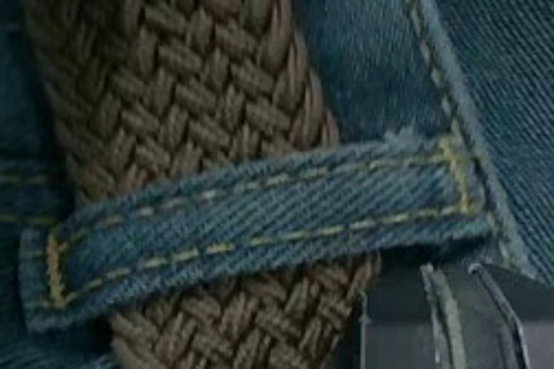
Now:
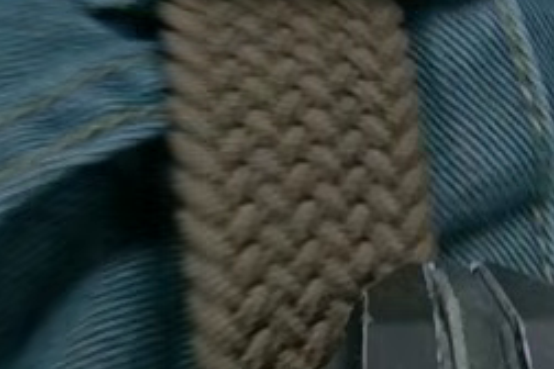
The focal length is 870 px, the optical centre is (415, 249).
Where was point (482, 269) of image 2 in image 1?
on the gripper
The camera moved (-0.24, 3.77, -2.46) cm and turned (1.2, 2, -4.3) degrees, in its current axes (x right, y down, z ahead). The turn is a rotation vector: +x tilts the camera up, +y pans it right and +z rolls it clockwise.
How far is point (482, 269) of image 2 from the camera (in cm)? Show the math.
Match in image 1: it moves with the camera, so can't triangulate
Depth ≈ 8.4 cm
